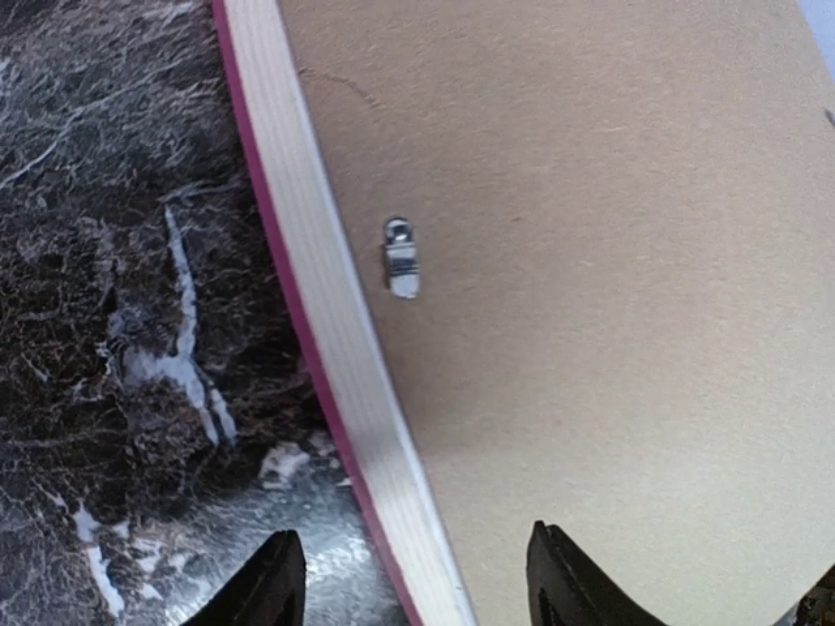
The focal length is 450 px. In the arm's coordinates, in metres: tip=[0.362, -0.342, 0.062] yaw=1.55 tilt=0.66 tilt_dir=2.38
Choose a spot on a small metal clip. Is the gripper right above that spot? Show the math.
Small metal clip: pixel (398, 234)
Going straight down, the gripper lands at: (345, 491)
Gap right in the image: about 0.013 m
Gap up in the image: about 0.080 m
Image right, in the arm's axes = (cos(yaw), sin(yaw)) = (cos(1.55), sin(1.55)) = (0.021, 1.000)
Image up, in the arm's axes = (-sin(yaw), cos(yaw)) = (-1.000, 0.021)
Move = gap right * image right + gap up * image up = 0.013 * (0.021, 1.000) + 0.080 * (-1.000, 0.021) = (-0.080, 0.015) m
New position = tip + move = (0.362, -0.342) + (-0.080, 0.015) = (0.282, -0.327) m
Length of the move = sqrt((-0.080)^2 + 0.015^2) = 0.081 m
Lined up (within 0.02 m)? 0.081 >= 0.02, so no
